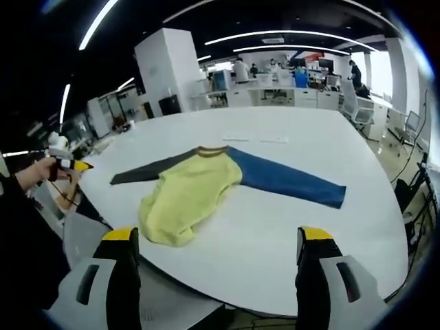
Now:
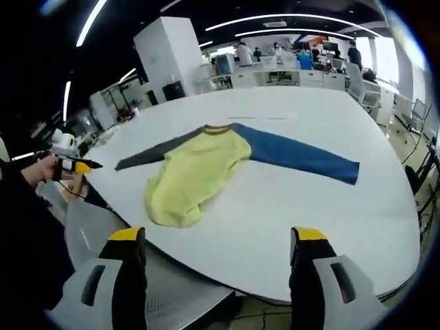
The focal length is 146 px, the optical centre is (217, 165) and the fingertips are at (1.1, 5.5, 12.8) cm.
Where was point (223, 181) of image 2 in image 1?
[215, 205]
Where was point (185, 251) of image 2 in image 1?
[179, 267]
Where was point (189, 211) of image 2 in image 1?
[182, 232]
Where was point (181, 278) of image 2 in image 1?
[175, 292]
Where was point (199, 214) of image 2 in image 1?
[192, 235]
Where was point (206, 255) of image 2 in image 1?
[198, 272]
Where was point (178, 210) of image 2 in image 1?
[172, 230]
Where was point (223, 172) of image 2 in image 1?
[214, 196]
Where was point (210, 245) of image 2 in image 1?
[201, 263]
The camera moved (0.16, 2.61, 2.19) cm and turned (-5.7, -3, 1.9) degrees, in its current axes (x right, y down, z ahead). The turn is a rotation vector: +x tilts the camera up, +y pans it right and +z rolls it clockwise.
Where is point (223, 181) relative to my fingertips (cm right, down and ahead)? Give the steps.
In image 1: (215, 205)
Lens distortion: small
Corrected for the turn = (215, 205) rotated by (5.7, 3, -1.9) degrees = (224, 190)
Disparity in y = 190 - 181 = 9 px, too small to triangulate
Depth by eye ≈ 34.3 cm
Right of the camera = (x - centre x) · depth / focal length = (223 - 217) · 34.3 / 146 = 1.4 cm
Down from the camera = (y - centre y) · depth / focal length = (181 - 165) · 34.3 / 146 = 3.8 cm
Offset = (right, down, depth) - fingertips = (1.4, 3.8, 34.3) - (1.1, 5.5, 12.8) = (0.3, -1.7, 21.5) cm
Would the fingertips close on that exact spot? no
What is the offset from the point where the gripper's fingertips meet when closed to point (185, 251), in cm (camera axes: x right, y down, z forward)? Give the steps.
In image 1: (179, 267)
Lens distortion: too large to triangulate
Depth by eye ≈ 24.0 cm
Right of the camera ≈ -6.1 cm
Down from the camera ≈ 16.4 cm
Offset = (right, down, depth) - fingertips = (-6.1, 16.4, 24.0) - (1.1, 5.5, 12.8) = (-7.2, 10.9, 11.2) cm
Would the fingertips close on that exact spot? no
